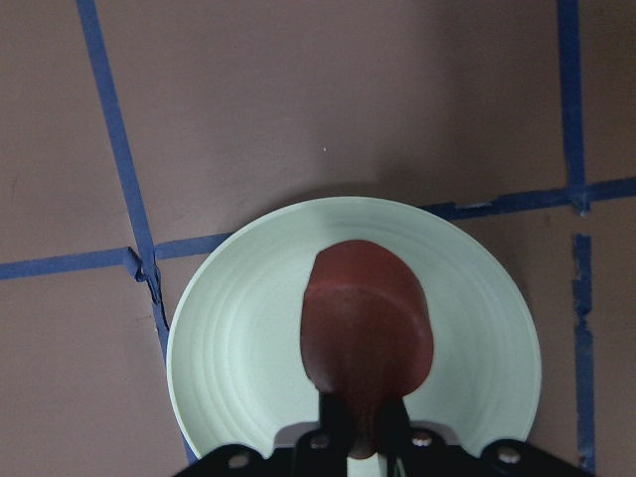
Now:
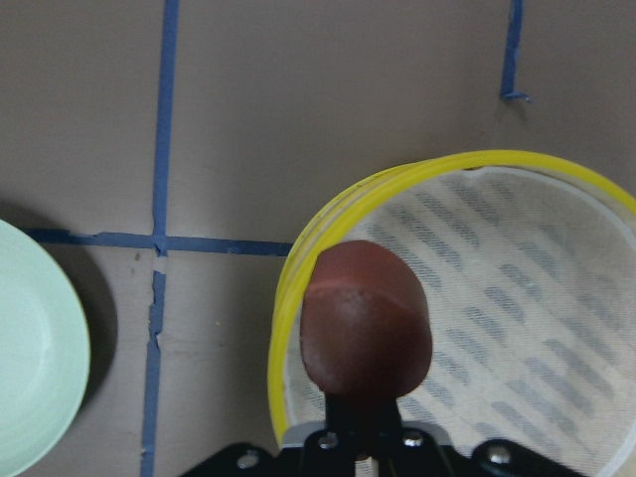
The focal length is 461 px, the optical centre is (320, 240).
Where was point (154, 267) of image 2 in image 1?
[573, 229]
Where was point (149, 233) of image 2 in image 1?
[563, 184]
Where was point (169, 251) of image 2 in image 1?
[593, 204]
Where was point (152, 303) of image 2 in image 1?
[575, 276]
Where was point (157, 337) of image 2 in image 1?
[586, 318]
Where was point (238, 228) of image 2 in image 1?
out of view
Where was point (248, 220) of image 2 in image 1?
out of view
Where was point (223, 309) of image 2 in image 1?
out of view
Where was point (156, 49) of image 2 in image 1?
out of view
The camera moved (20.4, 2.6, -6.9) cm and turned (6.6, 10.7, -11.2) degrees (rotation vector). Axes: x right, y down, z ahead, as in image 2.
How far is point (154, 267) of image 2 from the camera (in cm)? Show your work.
In image 1: (573, 229)
Lens distortion: small
Without the rotation = (573, 229) rotated by (-6.6, -10.7, 11.2) degrees = (465, 319)
Shift in x = 465 − 154 = 311 px
Pixels from centre = 465 − 320 = 145 px
Depth = (focal length × move right − pixels from centre × move ahead) ÷ shift = (461 × 20.4 − 145 × (-6.9)) ÷ 311 = (9404.4 − (-1000.5)) ÷ 311 = 10404.9 ÷ 311 = 33.5 cm
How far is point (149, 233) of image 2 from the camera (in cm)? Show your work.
In image 1: (563, 184)
Lens distortion: small
Without the rotation = (563, 184) rotated by (-6.6, -10.7, 11.2) degrees = (463, 276)
Shift in x = 463 − 149 = 314 px
Pixels from centre = 463 − 320 = 143 px
Depth = (focal length × move right − pixels from centre × move ahead) ÷ shift = (461 × 20.4 − 143 × (-6.9)) ÷ 314 = (9404.4 − (-986.7)) ÷ 314 = 10391.1 ÷ 314 = 33.1 cm
